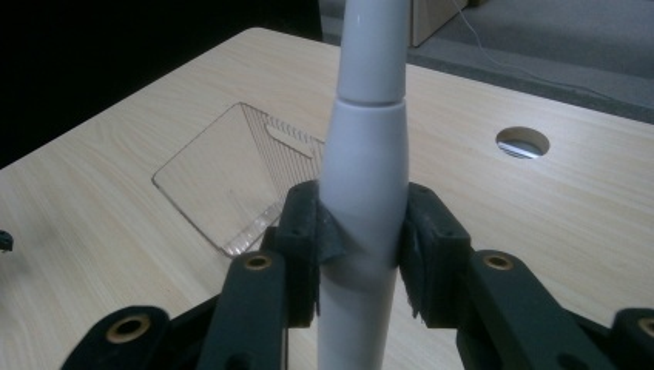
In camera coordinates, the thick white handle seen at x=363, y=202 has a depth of 0.084 m.
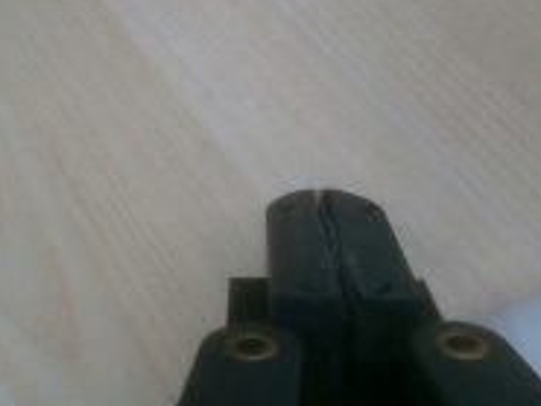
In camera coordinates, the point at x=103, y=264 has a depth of 0.123 m.
